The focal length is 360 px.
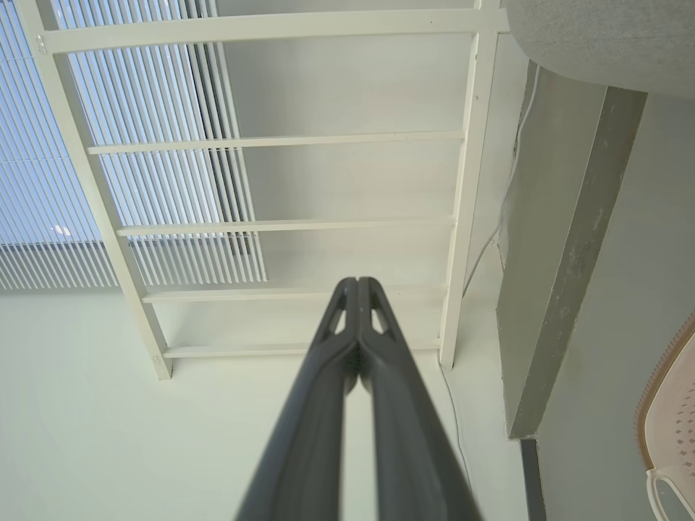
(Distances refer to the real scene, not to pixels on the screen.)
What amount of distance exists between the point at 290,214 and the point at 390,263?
35.5 centimetres

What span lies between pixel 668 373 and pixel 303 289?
722 mm

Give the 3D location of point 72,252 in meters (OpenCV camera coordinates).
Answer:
(-0.904, -0.025, 1.144)

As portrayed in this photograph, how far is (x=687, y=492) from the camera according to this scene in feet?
1.282

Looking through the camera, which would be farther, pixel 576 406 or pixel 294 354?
pixel 294 354

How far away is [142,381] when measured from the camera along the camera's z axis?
3.519 ft

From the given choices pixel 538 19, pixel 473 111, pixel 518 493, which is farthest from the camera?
pixel 518 493

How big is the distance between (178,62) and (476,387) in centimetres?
112.5

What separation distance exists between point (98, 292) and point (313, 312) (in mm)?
745

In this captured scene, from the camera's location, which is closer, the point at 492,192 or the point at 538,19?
the point at 538,19

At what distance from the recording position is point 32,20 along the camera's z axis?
63.0 cm

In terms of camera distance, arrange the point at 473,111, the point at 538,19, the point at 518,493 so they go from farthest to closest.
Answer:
the point at 518,493 → the point at 473,111 → the point at 538,19

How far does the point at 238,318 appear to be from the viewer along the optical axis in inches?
43.16

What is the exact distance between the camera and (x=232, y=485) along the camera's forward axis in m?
0.967

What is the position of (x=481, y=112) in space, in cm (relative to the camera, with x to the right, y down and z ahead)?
(27.1, -29.7, 70.4)

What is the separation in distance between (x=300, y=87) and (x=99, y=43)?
44.3cm

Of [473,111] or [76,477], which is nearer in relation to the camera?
[473,111]

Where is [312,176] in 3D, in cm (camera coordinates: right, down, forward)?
(-10.1, -24.8, 103.9)

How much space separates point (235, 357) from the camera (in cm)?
108.6

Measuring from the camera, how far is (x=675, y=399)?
400 millimetres

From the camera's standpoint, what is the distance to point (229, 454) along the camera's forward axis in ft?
3.262

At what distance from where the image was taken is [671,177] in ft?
1.721

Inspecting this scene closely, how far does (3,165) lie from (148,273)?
531 millimetres
